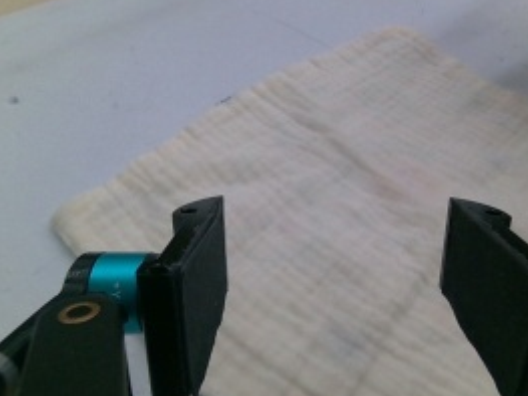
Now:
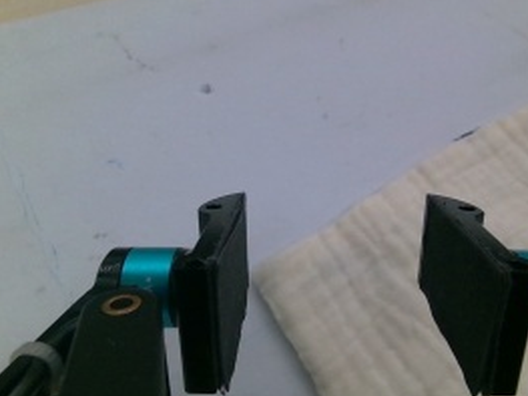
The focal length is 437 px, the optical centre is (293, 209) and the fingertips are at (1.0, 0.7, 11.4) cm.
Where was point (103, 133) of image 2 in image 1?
out of view
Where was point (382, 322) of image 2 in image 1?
[153, 236]
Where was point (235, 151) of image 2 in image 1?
[38, 142]
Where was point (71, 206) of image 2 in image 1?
out of view
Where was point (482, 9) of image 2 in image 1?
[251, 7]
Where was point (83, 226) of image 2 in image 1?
out of view
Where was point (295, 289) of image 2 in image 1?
[81, 222]
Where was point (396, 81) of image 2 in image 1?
[173, 70]
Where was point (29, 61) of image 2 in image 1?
out of view
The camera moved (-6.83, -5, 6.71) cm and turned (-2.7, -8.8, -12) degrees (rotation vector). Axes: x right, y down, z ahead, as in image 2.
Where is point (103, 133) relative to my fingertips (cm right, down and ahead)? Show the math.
In image 1: out of view, so can't triangulate
Depth: about 19.0 cm
Right of the camera = (x - centre x) * depth / focal length = (103 - 293) * 19.0 / 437 = -8.3 cm
Down from the camera = (y - centre y) * depth / focal length = (133 - 209) * 19.0 / 437 = -3.3 cm
From the fingertips = (right, down, depth) - fingertips = (-8.3, -3.3, 19.0) - (1.0, 0.7, 11.4) = (-9.3, -4.0, 7.6) cm
Would closing now pinch that exact spot? no
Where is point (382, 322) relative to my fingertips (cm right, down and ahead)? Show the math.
In image 1: (153, 236)
Lens distortion: small
Without the rotation = (153, 236) rotated by (2.7, 8.8, 12) degrees = (223, 193)
Disparity in x = 223 - 382 = -159 px
Pixels from centre = 223 - 293 = -70 px
Depth = (focal length * move right - pixels from centre * move ahead) / disparity = (437 * (-6.83) - (-70) * 6.71) / (-159) = (-2984.71 - (-469.7)) / (-159) = -2515.01 / (-159) = 15.8 cm
Right of the camera = (x - centre x) * depth / focal length = (382 - 293) * 15.8 / 437 = 3.2 cm
Down from the camera = (y - centre y) * depth / focal length = (322 - 209) * 15.8 / 437 = 4.1 cm
From the fingertips = (right, down, depth) - fingertips = (3.2, 4.1, 15.8) - (1.0, 0.7, 11.4) = (2.2, 3.4, 4.4) cm
Would closing now pinch that exact spot? no
